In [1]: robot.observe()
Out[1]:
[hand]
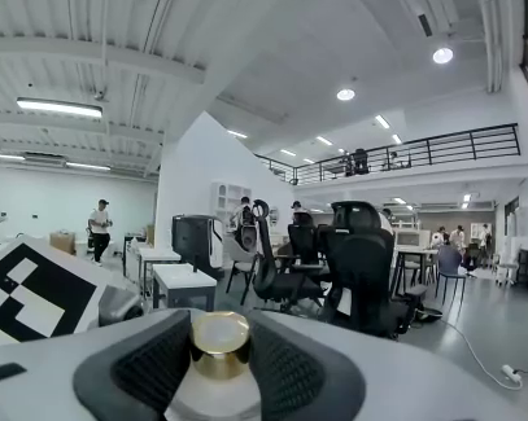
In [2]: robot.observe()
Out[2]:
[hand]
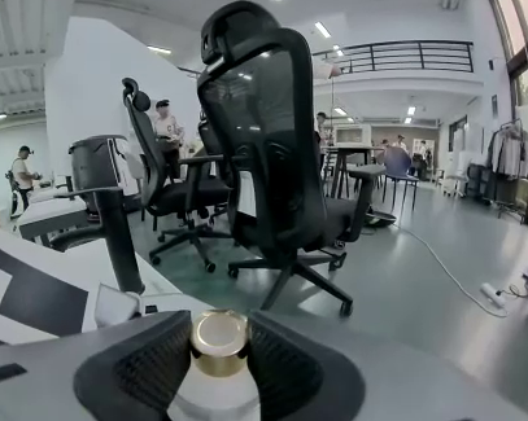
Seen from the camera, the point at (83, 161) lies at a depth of 163cm.
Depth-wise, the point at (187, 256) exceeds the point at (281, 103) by 73cm.
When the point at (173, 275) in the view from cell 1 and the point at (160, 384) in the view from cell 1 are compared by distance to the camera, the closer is the point at (160, 384) in the view from cell 1.
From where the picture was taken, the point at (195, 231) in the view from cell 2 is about 128cm away.
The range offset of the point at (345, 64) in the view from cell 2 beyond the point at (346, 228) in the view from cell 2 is 364cm.
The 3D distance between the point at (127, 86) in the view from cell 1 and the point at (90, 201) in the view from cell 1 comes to 395cm.
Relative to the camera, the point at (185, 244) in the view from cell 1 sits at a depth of 266cm.
